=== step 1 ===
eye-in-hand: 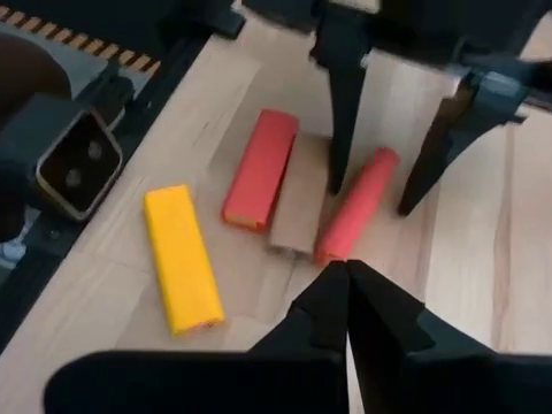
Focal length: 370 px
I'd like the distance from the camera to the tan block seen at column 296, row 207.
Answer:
That's 20.1 cm.
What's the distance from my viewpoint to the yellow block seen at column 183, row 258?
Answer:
About 18.2 cm.
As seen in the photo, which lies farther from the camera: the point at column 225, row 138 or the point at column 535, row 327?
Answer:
The point at column 225, row 138 is further away.
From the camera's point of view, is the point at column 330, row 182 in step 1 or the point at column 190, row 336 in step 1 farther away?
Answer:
The point at column 330, row 182 in step 1.
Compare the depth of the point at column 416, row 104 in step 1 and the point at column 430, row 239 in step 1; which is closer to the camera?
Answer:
Going with the point at column 430, row 239 in step 1.
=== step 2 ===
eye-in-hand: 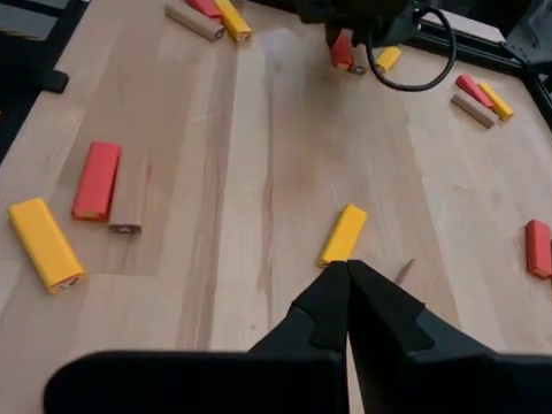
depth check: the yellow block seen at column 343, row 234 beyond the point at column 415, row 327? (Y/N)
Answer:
Y
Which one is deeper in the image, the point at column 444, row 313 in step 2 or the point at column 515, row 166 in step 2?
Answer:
The point at column 515, row 166 in step 2, it's more distant.
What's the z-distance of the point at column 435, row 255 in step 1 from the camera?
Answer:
I'd say 20.2 cm.
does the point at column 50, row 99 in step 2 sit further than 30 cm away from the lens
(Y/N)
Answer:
Y
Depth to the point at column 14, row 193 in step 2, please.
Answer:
Somewhere near 31.6 cm.
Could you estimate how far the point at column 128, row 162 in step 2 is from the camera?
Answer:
I'd say 34.6 cm.
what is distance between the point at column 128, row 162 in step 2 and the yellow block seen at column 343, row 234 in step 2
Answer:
My estimate is 20.7 cm.
